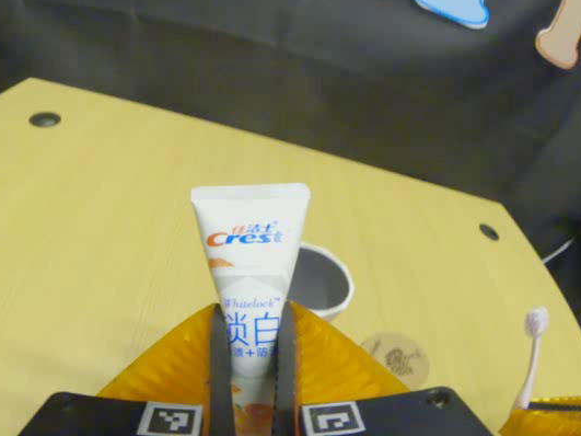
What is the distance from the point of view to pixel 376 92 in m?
0.610

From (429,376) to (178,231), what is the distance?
1.205 ft

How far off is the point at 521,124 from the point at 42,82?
1085mm

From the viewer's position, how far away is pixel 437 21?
49.5cm

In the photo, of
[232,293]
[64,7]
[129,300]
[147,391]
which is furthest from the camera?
[64,7]

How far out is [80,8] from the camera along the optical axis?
1.532 feet

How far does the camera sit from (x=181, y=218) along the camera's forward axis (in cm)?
42.8

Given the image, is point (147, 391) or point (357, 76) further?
point (357, 76)

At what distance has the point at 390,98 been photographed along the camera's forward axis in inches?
24.29

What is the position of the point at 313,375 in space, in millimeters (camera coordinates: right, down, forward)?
(8, 54, 95)

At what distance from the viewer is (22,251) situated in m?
0.295

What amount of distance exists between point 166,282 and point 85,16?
0.590 m

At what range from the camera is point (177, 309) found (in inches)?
12.99

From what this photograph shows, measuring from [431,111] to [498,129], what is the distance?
181 mm

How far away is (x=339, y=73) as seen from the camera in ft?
1.922

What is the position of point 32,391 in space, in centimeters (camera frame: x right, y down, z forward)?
(-20.3, 17.9, 19.8)

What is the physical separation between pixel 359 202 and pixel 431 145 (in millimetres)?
242

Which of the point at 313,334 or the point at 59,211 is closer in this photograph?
the point at 313,334

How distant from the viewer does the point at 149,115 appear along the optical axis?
609mm

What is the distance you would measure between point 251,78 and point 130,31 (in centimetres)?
26.0

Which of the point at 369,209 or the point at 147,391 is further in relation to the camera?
the point at 369,209

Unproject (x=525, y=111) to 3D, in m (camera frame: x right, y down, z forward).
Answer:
(0.528, -0.236, 0.612)

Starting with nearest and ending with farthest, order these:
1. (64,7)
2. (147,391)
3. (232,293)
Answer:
(147,391), (232,293), (64,7)
